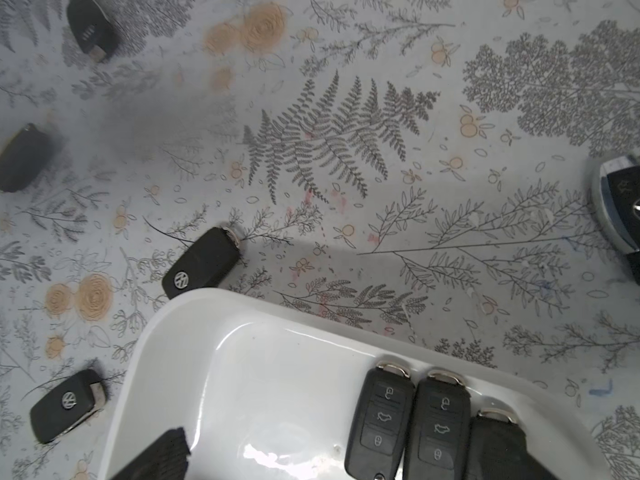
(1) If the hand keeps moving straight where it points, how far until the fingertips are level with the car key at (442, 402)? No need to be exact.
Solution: 3in
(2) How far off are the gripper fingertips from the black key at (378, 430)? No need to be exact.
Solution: 4in
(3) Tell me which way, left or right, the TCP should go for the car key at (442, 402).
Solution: right
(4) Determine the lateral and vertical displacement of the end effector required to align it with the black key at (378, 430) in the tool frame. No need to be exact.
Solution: right 1in; down 3in
